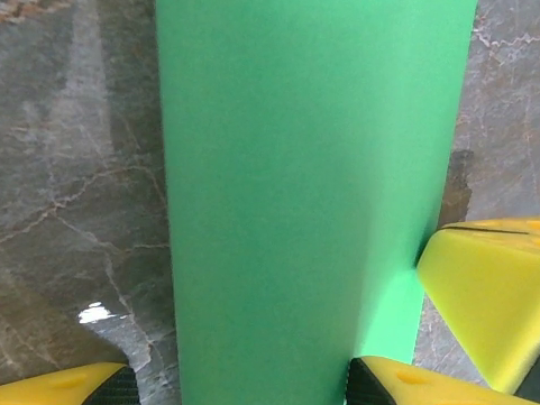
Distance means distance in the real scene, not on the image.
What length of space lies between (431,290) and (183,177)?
78 mm

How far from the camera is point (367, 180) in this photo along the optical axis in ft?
0.275

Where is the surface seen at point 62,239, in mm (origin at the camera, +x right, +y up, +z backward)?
(-35, -6, -72)

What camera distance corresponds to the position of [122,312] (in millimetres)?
82

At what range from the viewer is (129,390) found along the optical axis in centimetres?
8.8

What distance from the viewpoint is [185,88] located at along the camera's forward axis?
0.069 m

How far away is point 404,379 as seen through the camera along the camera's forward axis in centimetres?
8.1

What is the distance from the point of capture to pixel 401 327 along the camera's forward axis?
12.5 cm

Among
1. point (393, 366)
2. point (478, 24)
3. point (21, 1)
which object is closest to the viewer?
point (21, 1)

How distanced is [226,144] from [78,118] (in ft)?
0.078

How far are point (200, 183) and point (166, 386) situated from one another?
50 millimetres

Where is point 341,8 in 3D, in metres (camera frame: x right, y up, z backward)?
(0.011, 0.029, -0.068)

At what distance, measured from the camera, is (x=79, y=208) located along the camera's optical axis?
0.072 metres

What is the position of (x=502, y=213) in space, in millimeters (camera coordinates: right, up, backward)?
(74, -4, -147)

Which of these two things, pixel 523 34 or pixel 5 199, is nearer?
pixel 5 199

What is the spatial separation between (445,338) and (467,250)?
0.055 metres

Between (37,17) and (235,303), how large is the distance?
5.6 centimetres

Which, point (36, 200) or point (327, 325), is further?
point (327, 325)

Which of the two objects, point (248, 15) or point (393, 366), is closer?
point (248, 15)

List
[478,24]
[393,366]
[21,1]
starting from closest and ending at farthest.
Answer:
[21,1], [393,366], [478,24]

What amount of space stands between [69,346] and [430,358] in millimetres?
121

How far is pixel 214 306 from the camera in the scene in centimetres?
8.0

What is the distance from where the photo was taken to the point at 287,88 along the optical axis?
68 mm
